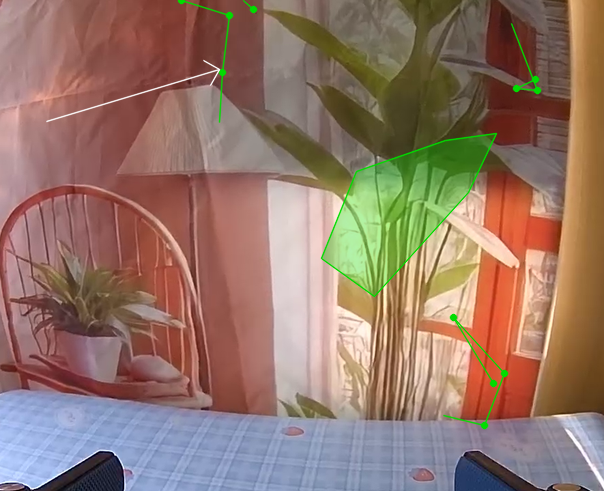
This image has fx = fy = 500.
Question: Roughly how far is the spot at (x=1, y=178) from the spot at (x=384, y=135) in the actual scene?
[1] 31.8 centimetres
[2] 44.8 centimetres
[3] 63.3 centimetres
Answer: [3] 63.3 centimetres

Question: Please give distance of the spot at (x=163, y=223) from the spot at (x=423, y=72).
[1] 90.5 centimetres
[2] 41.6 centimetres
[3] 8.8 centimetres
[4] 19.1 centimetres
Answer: [2] 41.6 centimetres

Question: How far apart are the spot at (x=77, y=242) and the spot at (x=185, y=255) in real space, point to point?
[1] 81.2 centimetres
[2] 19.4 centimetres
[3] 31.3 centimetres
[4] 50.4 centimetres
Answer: [2] 19.4 centimetres

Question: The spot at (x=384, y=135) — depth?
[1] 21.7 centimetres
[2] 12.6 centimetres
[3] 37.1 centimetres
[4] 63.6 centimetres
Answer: [4] 63.6 centimetres

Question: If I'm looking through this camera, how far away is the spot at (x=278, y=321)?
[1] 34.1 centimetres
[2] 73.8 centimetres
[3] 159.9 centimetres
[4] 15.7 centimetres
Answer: [2] 73.8 centimetres

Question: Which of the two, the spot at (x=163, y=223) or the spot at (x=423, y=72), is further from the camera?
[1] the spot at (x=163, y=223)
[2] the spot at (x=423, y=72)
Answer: [1] the spot at (x=163, y=223)

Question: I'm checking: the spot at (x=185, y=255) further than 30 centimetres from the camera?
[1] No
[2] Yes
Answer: [2] Yes

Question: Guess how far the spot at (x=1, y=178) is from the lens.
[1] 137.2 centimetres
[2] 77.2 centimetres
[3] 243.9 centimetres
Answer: [2] 77.2 centimetres

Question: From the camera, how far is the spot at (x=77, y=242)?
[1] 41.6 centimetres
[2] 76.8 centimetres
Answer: [2] 76.8 centimetres

